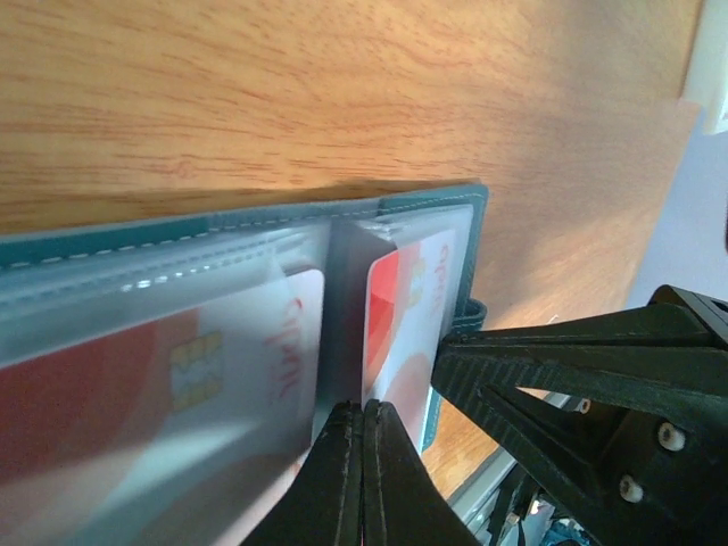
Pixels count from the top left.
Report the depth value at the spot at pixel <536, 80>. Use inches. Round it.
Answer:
~6 in
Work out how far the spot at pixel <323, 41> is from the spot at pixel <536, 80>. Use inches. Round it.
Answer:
~4 in
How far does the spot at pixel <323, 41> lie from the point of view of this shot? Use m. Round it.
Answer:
~0.08 m
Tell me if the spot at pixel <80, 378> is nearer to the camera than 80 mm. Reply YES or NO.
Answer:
YES
